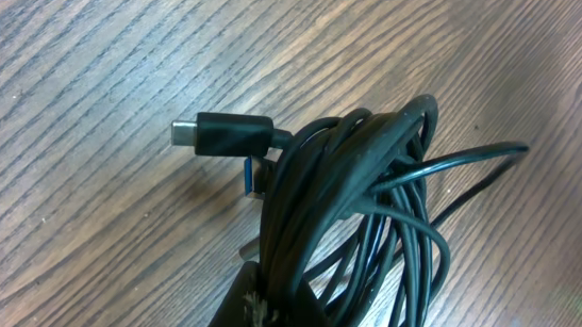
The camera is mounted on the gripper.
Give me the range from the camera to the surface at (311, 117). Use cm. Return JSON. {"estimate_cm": 20.4}
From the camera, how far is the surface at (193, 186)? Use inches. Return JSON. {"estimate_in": 7.3}
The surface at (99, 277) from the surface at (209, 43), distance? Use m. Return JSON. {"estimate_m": 0.134}
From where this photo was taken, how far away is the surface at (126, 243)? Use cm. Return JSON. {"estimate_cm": 17.5}
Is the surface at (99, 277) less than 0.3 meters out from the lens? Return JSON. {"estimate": true}
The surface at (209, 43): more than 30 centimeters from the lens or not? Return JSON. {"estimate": false}
